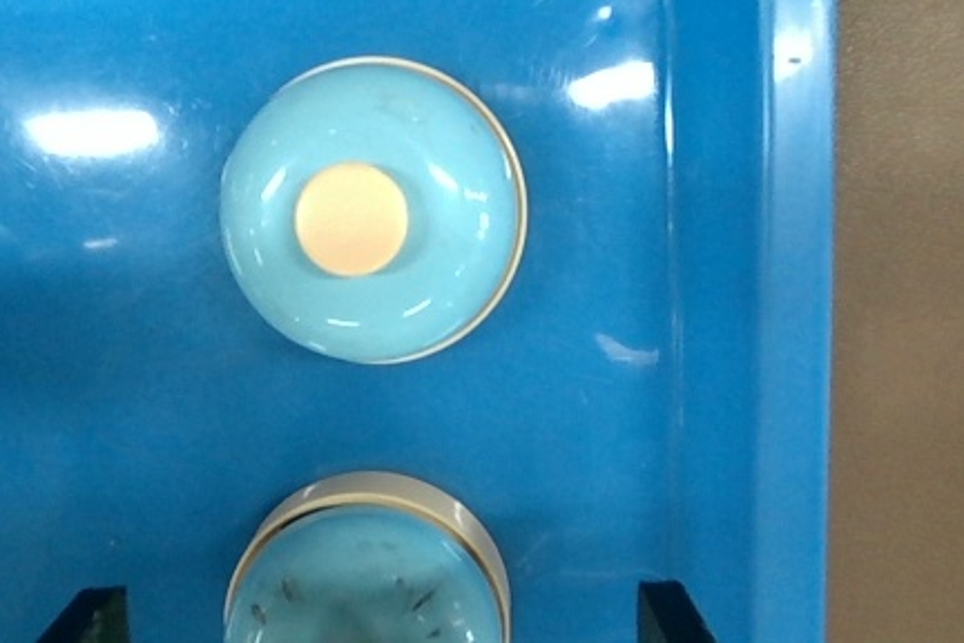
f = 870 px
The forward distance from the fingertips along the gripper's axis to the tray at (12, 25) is 42 mm.
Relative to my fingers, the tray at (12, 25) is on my left.
